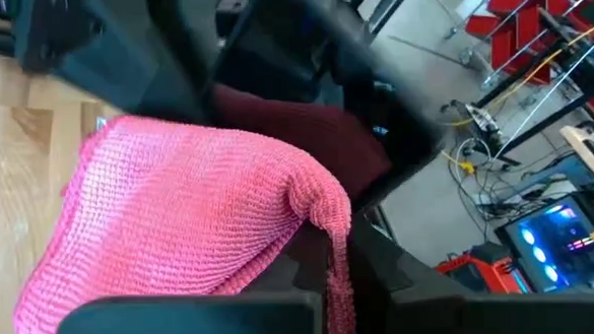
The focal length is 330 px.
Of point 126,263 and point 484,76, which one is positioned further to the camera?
point 484,76

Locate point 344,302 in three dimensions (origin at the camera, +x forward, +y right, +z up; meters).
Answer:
(0.078, 0.011, -0.032)

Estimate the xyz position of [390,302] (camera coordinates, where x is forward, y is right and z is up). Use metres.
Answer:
(0.058, 0.016, -0.024)

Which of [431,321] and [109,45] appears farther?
[109,45]

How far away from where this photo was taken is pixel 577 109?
2276mm

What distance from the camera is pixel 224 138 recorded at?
0.325ft

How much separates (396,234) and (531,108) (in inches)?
78.03

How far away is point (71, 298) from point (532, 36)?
423.4 cm

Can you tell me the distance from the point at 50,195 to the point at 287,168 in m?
0.286

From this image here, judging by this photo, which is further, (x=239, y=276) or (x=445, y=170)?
(x=445, y=170)

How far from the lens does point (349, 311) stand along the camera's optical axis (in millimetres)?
77

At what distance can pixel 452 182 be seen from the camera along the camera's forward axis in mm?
2342

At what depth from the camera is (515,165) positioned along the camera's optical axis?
9.447 ft

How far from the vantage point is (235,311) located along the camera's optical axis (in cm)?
3.5

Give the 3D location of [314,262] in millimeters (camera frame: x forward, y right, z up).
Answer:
(68, 4, -20)

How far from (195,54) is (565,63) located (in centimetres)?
266.6

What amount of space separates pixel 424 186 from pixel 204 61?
219.6 cm

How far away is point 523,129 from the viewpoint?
267.8 centimetres

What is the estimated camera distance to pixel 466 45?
414.4 cm

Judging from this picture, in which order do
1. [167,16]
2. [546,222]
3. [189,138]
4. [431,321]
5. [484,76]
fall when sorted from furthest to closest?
[484,76]
[546,222]
[167,16]
[189,138]
[431,321]

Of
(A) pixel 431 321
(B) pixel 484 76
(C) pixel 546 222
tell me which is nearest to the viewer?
(A) pixel 431 321

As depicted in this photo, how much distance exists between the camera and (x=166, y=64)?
0.116m

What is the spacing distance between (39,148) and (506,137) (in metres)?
3.091
